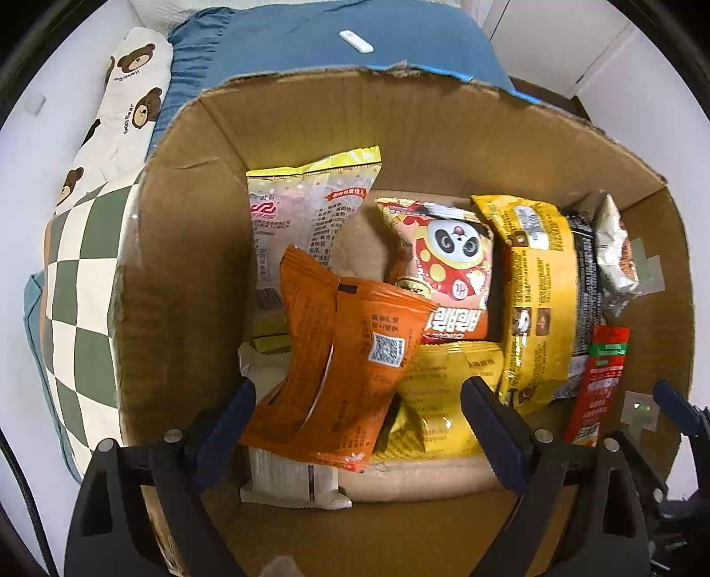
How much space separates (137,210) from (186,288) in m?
0.05

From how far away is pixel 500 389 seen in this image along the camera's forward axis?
0.476ft

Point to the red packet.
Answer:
(599, 386)

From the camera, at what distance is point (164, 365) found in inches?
4.02

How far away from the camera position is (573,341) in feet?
0.45

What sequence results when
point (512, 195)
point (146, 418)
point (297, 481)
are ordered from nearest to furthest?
1. point (146, 418)
2. point (297, 481)
3. point (512, 195)

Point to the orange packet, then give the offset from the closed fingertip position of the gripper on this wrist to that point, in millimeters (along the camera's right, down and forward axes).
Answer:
(351,368), offset (-2, -5, -14)

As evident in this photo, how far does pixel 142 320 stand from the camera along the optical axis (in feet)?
0.30

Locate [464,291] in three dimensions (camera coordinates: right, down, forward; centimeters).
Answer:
(6.2, -0.4, 14.8)

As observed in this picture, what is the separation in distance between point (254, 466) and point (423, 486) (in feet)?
0.39

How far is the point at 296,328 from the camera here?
0.11 m

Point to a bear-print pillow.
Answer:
(129, 103)

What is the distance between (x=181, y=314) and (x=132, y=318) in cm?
3.1

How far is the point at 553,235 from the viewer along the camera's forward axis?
14.0 centimetres

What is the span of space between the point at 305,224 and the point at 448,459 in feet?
0.59

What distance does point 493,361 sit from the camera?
0.14 meters

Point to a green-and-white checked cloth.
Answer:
(74, 284)

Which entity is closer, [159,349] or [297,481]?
[159,349]

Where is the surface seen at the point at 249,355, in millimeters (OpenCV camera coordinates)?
(-69, 36, 164)

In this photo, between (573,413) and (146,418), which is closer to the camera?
(146,418)

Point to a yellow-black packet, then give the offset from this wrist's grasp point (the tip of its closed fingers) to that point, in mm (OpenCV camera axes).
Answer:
(542, 301), offset (113, -33, 8)

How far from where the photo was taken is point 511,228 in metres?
0.15

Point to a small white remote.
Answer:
(355,42)
